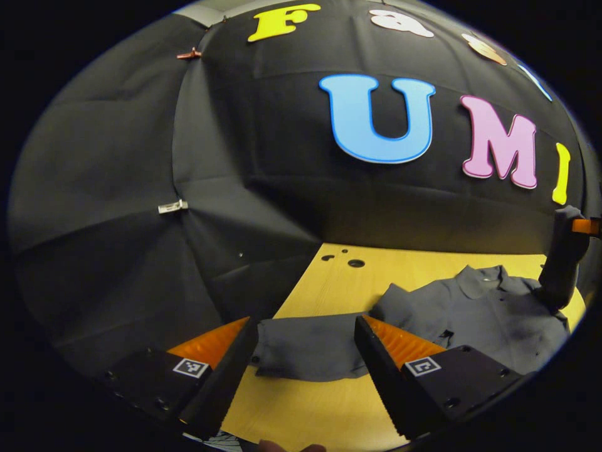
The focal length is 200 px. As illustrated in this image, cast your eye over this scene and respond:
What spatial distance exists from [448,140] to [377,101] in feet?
0.787

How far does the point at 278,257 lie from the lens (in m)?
0.737

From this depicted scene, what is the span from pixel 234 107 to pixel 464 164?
0.750m

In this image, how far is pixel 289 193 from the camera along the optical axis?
65.4 centimetres

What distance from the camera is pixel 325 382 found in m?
0.216

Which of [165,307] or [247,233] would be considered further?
[247,233]

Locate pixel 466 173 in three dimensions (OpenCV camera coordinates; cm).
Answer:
(49.3, -18.3, 43.1)

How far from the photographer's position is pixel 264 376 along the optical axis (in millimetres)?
231

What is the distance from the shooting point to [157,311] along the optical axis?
437 millimetres

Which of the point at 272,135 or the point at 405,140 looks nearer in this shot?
the point at 405,140

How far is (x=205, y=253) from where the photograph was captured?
2.032 ft

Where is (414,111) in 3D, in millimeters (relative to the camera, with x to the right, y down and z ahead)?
(313, -366, 408)

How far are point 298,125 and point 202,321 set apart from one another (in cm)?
79.3

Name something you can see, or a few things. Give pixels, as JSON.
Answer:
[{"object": "grey garment", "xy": [468, 307]}, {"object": "bench", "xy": [306, 408]}]

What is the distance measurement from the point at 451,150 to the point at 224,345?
2.198 feet

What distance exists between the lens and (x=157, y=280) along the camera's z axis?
464 millimetres

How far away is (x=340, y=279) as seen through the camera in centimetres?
52.0

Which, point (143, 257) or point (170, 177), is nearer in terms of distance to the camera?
point (143, 257)
